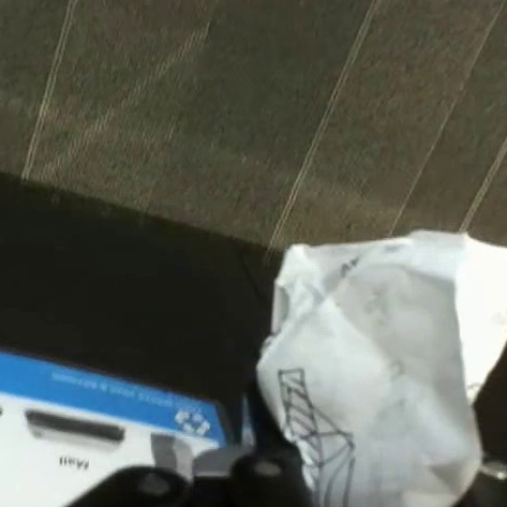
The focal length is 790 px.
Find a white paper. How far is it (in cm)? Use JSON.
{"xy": [393, 306], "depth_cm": 13.7}
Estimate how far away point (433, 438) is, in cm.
12.7
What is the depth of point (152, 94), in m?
0.856
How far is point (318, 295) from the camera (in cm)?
14.4
